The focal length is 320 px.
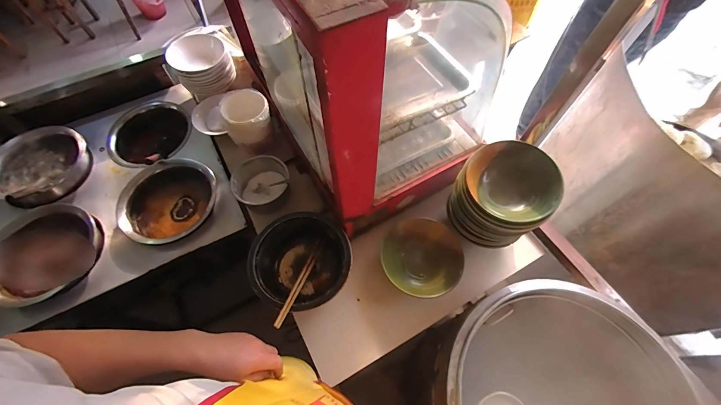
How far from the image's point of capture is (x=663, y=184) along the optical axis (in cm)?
74.4

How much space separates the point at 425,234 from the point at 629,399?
1.811 ft

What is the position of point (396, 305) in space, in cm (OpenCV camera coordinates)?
(8.8, 24.8, 76.3)

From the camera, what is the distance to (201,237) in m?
0.890

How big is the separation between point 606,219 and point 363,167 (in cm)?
80.2

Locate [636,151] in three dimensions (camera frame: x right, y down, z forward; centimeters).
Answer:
(67.7, -12.6, 77.4)

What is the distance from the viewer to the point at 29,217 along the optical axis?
35.63 inches

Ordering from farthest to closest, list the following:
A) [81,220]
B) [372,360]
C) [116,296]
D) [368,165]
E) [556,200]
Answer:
1. [116,296]
2. [81,220]
3. [372,360]
4. [556,200]
5. [368,165]

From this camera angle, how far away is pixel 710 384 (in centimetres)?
108.8

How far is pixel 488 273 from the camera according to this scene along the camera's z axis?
0.806m

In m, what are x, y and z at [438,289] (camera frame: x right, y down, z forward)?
(0.183, 0.206, 0.743)

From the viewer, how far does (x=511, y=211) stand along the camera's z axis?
664 mm

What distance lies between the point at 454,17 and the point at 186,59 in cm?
92.7

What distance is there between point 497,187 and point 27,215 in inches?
50.39

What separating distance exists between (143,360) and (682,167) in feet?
3.457

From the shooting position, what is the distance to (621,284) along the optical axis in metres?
0.976

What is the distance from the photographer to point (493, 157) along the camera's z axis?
70.8 centimetres

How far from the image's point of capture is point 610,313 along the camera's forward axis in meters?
0.696

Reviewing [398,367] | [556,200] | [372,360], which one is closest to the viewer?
[556,200]

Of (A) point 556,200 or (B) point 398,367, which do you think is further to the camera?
(B) point 398,367

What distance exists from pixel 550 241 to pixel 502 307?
0.273 meters

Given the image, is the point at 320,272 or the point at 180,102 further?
the point at 180,102

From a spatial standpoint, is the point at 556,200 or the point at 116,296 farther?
the point at 116,296
